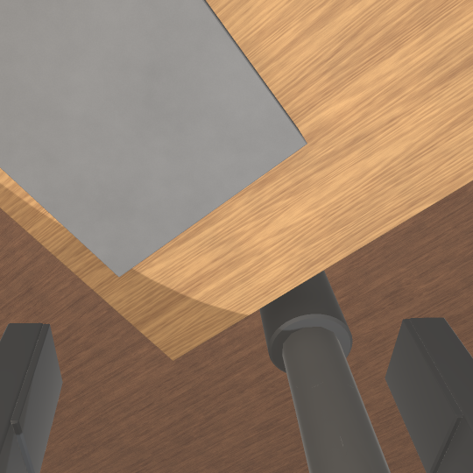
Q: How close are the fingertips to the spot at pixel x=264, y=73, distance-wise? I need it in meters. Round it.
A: 0.32 m
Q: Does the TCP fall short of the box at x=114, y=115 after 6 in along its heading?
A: Yes
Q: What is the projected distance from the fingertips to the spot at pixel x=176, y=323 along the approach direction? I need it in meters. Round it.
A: 0.30 m
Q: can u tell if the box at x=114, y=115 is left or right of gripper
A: Left
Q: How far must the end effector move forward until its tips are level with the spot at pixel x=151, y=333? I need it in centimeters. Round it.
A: 30 cm
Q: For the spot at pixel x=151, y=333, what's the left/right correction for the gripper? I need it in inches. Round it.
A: 2 in to the left
